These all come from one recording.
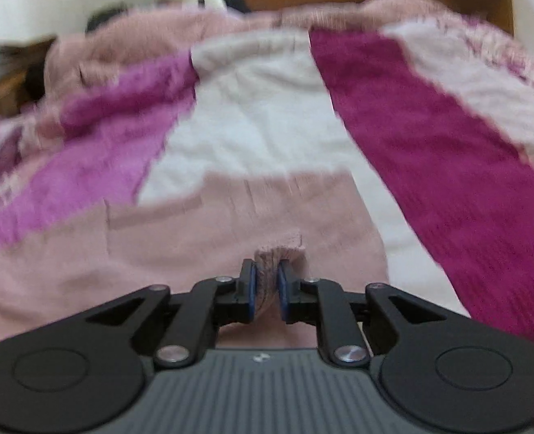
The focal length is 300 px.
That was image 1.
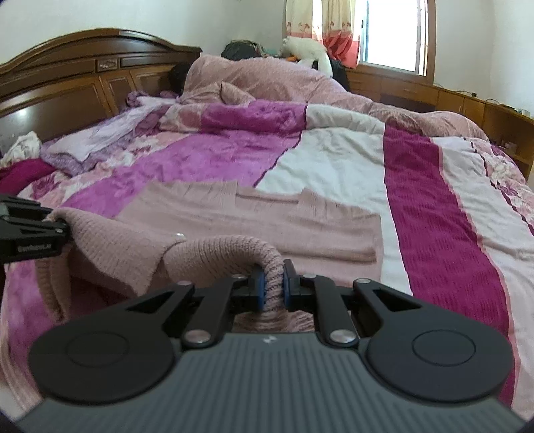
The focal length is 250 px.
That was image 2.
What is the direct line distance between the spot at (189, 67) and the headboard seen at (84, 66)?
About 78.7 centimeters.
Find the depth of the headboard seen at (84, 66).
About 94.1 centimeters.
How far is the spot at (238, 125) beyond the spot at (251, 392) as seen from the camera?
About 80.3 centimeters.
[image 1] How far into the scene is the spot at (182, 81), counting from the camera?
About 63.9 centimeters.
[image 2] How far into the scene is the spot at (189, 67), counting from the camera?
About 152.9 centimeters.
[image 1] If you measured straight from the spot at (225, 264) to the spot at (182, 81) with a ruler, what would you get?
About 56.7 centimeters.
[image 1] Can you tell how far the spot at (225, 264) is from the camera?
About 22.7 centimeters.
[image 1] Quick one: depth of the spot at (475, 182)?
About 23.2 centimeters.
